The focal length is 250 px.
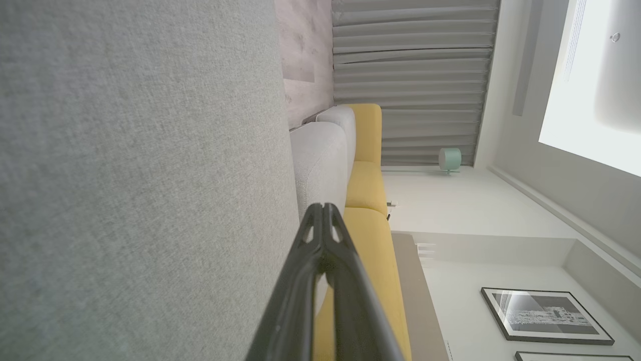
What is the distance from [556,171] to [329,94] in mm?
2607

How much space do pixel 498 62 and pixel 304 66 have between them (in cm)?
274.0

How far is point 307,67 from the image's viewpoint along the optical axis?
1.96m

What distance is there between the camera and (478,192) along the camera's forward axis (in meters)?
2.71

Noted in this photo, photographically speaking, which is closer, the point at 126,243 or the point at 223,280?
the point at 126,243

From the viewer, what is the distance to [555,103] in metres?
2.35

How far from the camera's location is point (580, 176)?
2.08 meters

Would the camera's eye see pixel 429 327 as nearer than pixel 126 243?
No

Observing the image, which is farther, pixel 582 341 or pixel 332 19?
pixel 332 19

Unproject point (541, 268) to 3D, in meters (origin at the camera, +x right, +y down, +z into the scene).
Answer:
(1.787, 0.632, 1.900)

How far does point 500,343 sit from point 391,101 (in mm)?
2997

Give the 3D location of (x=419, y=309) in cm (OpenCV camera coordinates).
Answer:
(53.5, 64.1, 130.2)

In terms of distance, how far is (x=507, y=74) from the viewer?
3.05m

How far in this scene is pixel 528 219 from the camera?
211.4 centimetres

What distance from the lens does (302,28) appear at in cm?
178.5

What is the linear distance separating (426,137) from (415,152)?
10.28 inches

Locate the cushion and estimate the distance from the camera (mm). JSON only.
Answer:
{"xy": [139, 175], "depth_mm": 122}

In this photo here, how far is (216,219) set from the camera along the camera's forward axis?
0.602 ft
